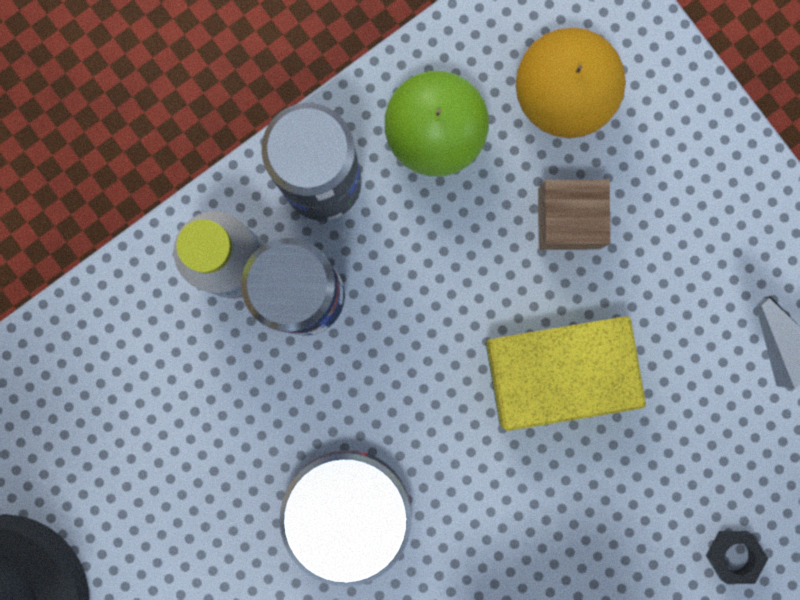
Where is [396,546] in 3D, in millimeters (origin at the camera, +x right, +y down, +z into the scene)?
(-2, 158, 755)

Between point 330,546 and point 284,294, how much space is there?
18.6cm

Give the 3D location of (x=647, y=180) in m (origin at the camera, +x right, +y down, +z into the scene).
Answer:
(0.168, -0.081, 0.801)

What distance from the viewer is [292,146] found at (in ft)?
2.189

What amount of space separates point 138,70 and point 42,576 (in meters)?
0.955

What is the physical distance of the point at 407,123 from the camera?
0.744 metres

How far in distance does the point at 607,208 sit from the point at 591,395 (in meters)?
0.120

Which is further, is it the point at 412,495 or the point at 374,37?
the point at 374,37

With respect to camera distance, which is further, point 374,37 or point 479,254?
point 374,37

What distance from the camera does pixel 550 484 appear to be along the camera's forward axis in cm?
79.2

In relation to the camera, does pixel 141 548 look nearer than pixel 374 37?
Yes

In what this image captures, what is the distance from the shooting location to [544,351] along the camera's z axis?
757 millimetres

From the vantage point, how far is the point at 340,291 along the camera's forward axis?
73.4 cm

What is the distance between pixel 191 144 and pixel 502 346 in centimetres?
90.9

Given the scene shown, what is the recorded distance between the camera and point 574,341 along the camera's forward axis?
2.485 ft

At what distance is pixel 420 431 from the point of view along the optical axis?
793 mm

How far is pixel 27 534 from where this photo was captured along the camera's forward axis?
75.7cm
